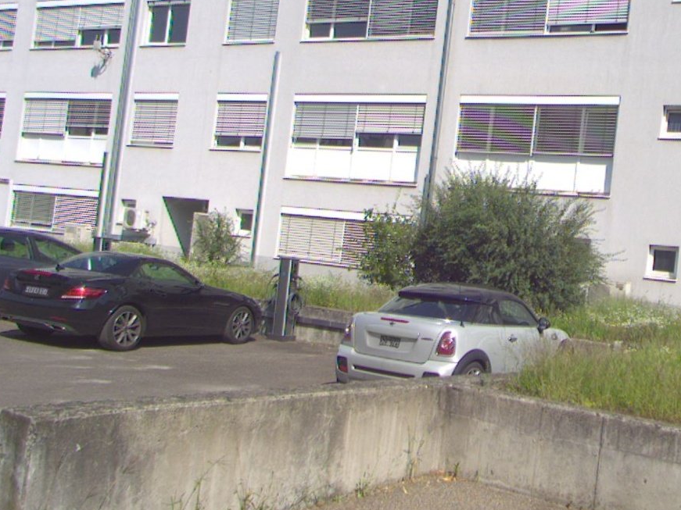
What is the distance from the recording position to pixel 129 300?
1153 centimetres

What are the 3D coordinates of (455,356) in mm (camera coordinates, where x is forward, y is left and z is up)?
(7945, -1199, -1018)

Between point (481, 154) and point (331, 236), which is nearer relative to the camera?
point (481, 154)

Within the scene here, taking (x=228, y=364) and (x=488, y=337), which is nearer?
(x=488, y=337)

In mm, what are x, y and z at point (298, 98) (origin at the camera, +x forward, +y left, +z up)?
(22425, 1087, 4217)

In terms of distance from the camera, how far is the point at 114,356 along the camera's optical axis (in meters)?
10.8

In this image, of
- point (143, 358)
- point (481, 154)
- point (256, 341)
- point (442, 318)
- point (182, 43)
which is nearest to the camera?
point (442, 318)

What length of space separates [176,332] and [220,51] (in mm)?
13844

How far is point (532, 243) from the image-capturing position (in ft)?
42.6

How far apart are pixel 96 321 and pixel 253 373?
233 cm

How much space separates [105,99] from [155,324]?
55.4ft

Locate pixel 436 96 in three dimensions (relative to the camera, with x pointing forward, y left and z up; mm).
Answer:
(19801, -2487, 3929)

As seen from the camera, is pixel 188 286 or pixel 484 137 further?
pixel 484 137

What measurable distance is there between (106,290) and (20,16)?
21659 mm

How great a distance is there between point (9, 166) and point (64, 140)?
255 cm

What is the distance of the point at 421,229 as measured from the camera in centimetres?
1463

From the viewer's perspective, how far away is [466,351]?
8.00 m

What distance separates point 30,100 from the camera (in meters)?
29.1

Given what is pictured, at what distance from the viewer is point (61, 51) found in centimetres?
2826

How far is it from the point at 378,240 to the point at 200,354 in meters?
7.10

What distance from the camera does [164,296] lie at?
1184cm

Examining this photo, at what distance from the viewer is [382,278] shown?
57.6ft

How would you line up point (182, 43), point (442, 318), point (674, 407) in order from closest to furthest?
point (674, 407)
point (442, 318)
point (182, 43)
